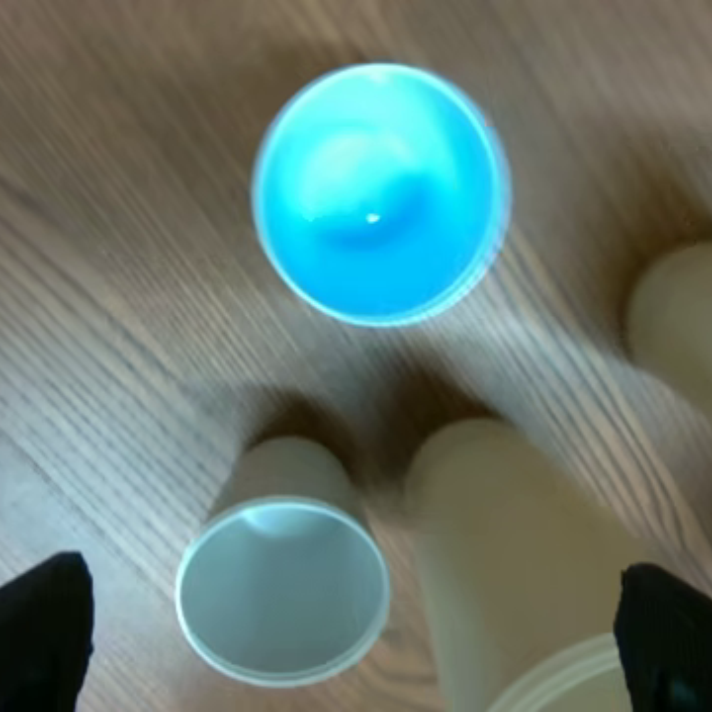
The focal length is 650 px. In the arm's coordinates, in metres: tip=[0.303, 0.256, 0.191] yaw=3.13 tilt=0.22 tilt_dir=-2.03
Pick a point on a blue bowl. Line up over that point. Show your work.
Blue bowl: pixel (382, 184)
Going straight down, the gripper lands at: (316, 319)
Error right in the image ≈ 0.028 m
Error up in the image ≈ 0.058 m
Image right, in the arm's axes = (cos(yaw), sin(yaw)) = (cos(3.13), sin(3.13)) = (-1.000, 0.012)
Image up, in the arm's axes = (-sin(yaw), cos(yaw)) = (-0.012, -1.000)
Move = error right * image right + error up * image up = 0.028 * (-1.000, 0.012) + 0.058 * (-0.012, -1.000) = (-0.029, -0.058) m
Goal = tip + move = (0.303, 0.256) + (-0.029, -0.058) = (0.274, 0.198) m
Distance to move = sqrt((-0.029)^2 + (-0.058)^2) = 0.065 m
Already lined up (within 0.02 m)? 0.065 >= 0.02, so no
